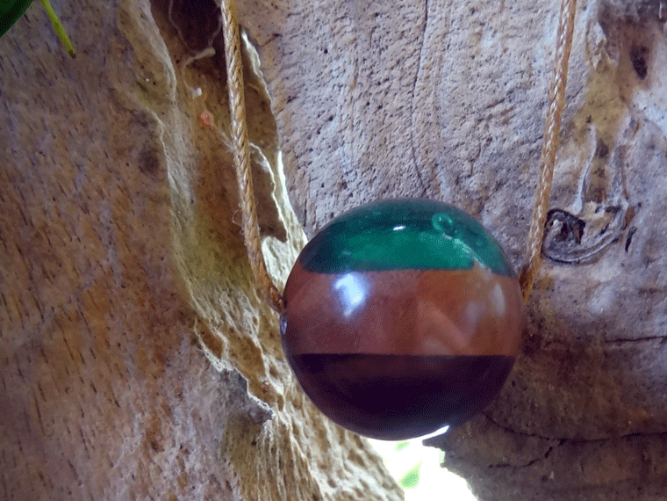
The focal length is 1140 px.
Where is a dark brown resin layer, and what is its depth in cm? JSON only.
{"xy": [399, 390], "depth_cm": 10.4}
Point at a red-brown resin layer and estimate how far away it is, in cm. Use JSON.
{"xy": [403, 313], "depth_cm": 10.2}
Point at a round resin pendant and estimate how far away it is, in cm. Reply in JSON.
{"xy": [401, 319], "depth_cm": 10.2}
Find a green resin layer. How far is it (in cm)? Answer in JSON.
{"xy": [403, 240], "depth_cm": 10.5}
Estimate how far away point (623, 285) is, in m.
0.12
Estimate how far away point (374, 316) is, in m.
0.10
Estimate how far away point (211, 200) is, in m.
0.14
